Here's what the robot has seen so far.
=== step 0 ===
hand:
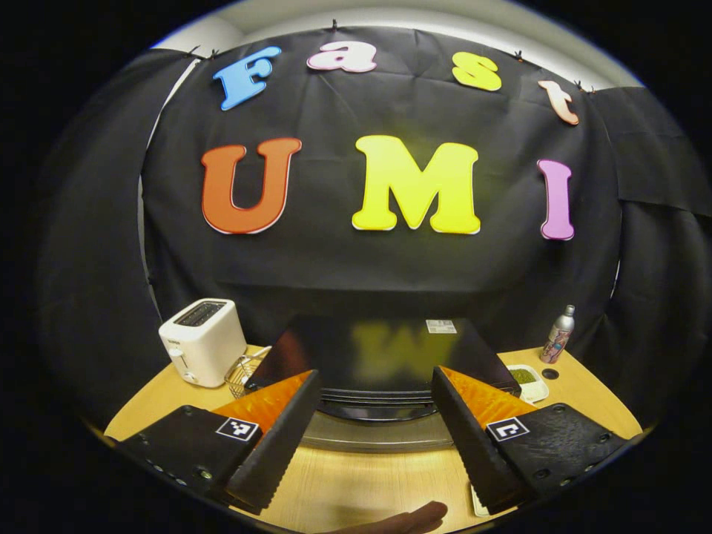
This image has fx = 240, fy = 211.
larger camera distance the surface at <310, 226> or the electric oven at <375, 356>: The surface at <310, 226>.
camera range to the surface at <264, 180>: 56.1 cm.
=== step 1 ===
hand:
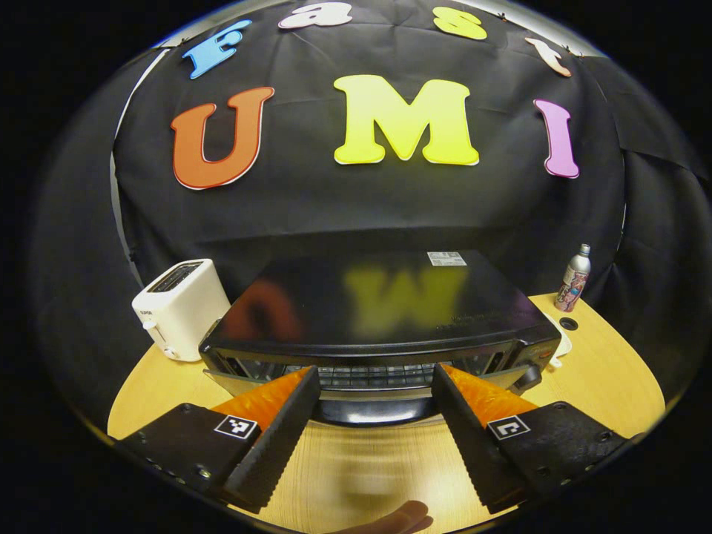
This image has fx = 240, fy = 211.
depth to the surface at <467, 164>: 44.9 cm.
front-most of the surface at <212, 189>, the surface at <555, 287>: The surface at <212, 189>.
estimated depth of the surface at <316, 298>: 22.5 cm.
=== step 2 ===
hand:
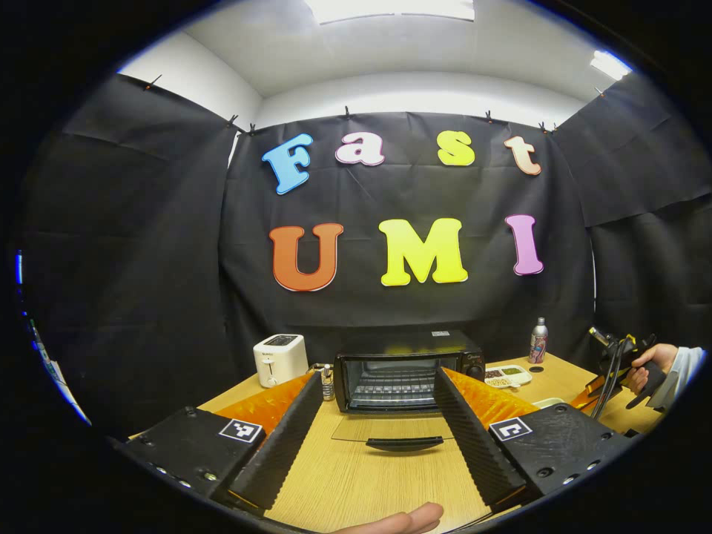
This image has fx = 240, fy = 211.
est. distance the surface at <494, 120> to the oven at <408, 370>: 134.4 cm.
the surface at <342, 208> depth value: 94.7 cm.
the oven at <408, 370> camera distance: 64.2 cm.
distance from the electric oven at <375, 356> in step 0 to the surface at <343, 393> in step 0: 8.2 cm.
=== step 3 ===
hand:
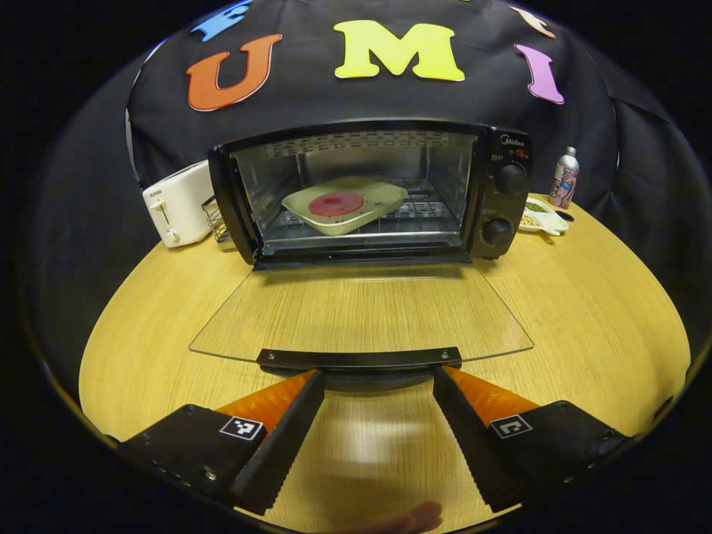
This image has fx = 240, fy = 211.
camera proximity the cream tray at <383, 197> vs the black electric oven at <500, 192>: The black electric oven.
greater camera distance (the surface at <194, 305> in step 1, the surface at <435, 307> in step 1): The surface at <194, 305> in step 1.
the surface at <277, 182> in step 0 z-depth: 56.3 cm.
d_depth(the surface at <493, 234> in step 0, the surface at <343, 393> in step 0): 33.7 cm.
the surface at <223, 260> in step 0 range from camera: 59.4 cm.
